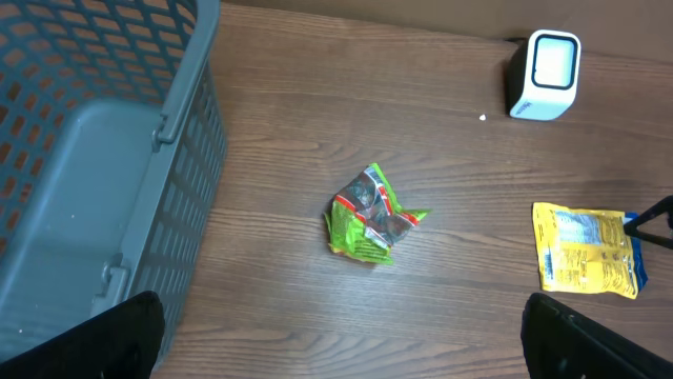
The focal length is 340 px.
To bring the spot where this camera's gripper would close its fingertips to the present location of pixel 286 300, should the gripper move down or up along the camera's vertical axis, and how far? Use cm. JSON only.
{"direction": "down", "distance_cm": 12.2}

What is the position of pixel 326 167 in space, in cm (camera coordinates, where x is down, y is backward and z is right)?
(-3.6, -54.4, -2.0)

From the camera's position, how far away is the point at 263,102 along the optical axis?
1.860 feet

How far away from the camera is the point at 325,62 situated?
0.60 m

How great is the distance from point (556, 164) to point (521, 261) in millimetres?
187

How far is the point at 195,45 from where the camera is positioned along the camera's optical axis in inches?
10.63

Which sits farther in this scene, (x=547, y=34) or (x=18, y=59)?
(x=547, y=34)

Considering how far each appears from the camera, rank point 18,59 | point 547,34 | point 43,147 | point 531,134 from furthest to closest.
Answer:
point 531,134 > point 547,34 > point 43,147 > point 18,59

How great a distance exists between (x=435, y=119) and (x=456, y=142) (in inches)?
2.10

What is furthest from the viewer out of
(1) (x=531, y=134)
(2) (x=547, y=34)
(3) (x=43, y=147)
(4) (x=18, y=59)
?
(1) (x=531, y=134)

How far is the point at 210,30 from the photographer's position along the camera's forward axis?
0.906 ft

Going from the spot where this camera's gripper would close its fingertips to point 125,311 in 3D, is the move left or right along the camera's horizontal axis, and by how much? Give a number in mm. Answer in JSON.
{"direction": "left", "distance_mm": 49}

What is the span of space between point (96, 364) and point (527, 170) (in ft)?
2.06

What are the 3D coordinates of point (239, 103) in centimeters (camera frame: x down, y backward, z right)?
(-14.3, -56.3, -16.5)

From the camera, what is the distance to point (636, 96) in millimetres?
635

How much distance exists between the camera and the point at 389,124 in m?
0.57

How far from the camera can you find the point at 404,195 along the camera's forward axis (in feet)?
1.78

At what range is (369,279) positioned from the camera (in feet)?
1.64

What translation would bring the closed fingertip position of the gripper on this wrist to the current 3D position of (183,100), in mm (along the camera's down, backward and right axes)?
(-101, -159, -115)

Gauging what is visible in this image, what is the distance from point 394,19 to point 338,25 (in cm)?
10.6

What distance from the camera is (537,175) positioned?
22.51 inches

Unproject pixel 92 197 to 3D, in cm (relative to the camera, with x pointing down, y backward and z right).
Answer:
(1.0, -49.7, -36.3)

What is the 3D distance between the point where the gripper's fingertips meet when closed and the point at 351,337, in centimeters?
41.9

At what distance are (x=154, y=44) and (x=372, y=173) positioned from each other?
34.2cm

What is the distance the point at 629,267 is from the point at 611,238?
49 millimetres

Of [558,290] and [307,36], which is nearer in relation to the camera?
[558,290]
